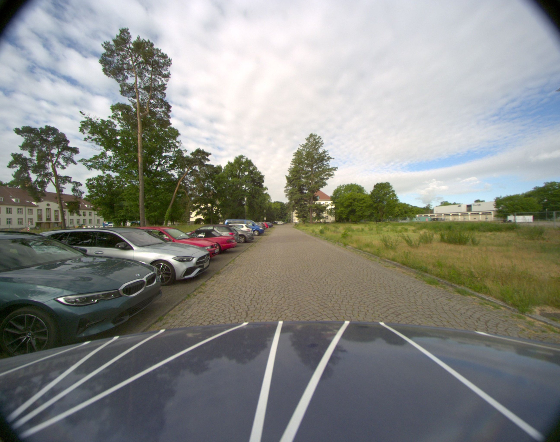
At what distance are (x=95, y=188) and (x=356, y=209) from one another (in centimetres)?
8423

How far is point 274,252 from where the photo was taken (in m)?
10.7

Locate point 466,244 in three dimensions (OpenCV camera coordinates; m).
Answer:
(9.65, 1.13, 10.21)

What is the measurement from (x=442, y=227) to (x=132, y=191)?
5442 cm

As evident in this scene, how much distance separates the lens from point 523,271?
582 centimetres

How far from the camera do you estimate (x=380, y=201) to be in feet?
169

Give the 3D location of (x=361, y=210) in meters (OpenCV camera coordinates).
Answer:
(25.78, -4.17, 62.88)

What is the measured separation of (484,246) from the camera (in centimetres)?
1048

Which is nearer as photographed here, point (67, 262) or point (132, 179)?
point (67, 262)

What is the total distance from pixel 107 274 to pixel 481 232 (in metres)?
24.1

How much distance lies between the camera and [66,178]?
41.5 m

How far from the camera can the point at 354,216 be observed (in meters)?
67.1

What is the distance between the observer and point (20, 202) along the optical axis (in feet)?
238

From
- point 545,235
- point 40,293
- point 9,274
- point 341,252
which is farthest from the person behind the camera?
point 545,235

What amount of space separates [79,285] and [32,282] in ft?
1.88

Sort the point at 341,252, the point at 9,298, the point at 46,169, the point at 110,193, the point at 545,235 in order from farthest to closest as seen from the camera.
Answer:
the point at 110,193, the point at 46,169, the point at 545,235, the point at 341,252, the point at 9,298

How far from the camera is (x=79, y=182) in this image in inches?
1675

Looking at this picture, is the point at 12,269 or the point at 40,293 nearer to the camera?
the point at 40,293

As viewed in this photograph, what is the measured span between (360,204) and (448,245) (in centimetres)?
5412

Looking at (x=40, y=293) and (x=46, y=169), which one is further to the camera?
(x=46, y=169)

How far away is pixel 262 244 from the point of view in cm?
1471

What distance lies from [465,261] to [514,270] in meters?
1.43

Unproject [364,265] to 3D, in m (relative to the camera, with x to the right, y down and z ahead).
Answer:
(3.21, 1.62, 7.54)
